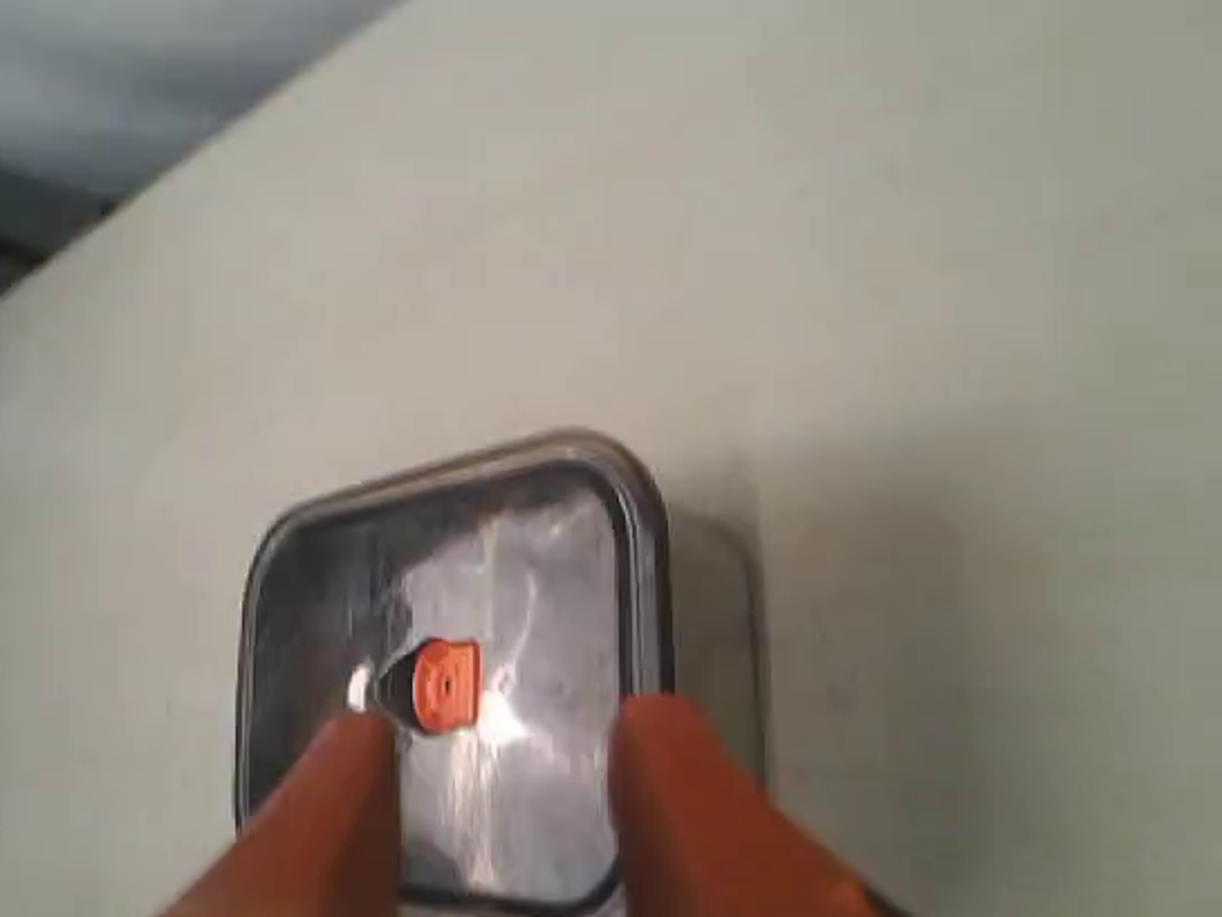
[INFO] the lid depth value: 36.3 centimetres
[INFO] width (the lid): 3.1 centimetres
